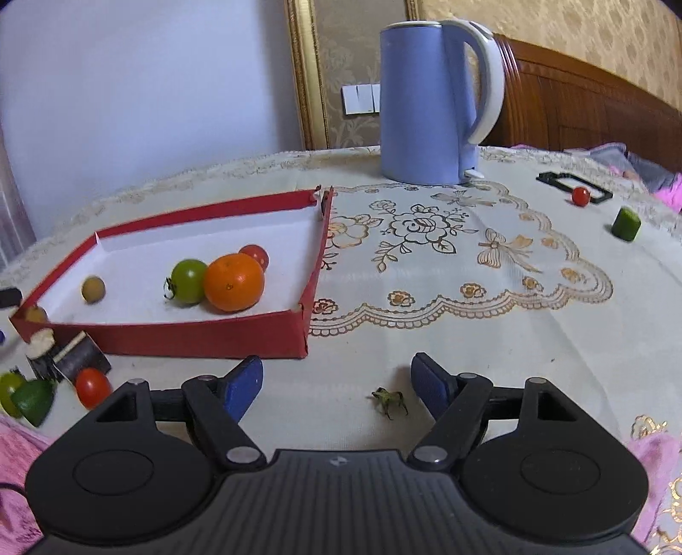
From the viewpoint of this photo, the green stem scrap at x=390, y=400 is 5.9 inches away.
Going straight from the green stem scrap at x=390, y=400 to the red box at x=192, y=339 covers 4.6 inches.
The depth at the red box at x=192, y=339 is 6.8 inches.
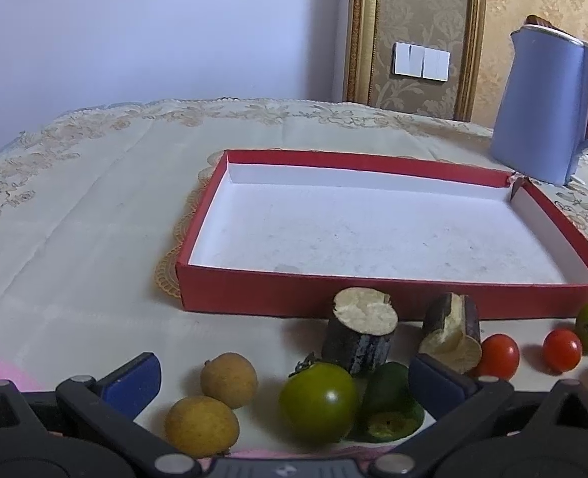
From the viewpoint of this photo, the green tomato at x=318, y=403 is 5.5 inches away.
Going straight from the empty red tray at x=397, y=293 to pixel x=366, y=268 covers 2.4 inches.
The depth at the empty red tray at x=397, y=293 is 7.8 inches.
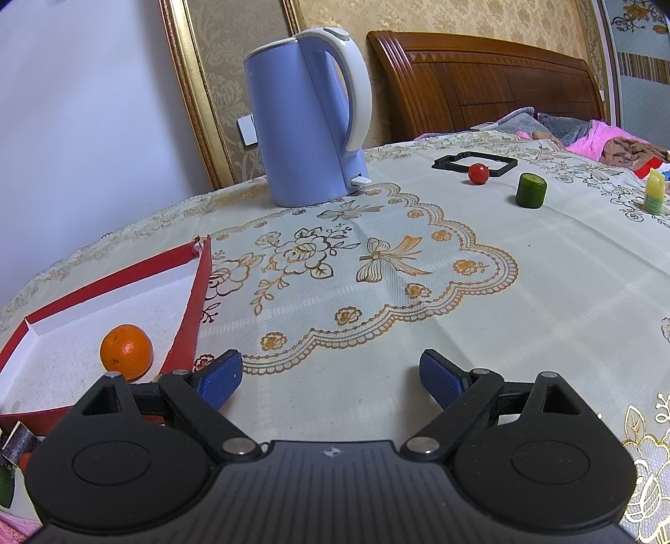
From the viewpoint of this photo, the patterned tablecloth at x=377, y=267 is 9.8 inches away.
Going straight from the cherry tomato at x=478, y=173 to the patterned tablecloth at x=377, y=267 covers 8.5 inches.
The depth at the cherry tomato at x=478, y=173 is 13.7 inches.
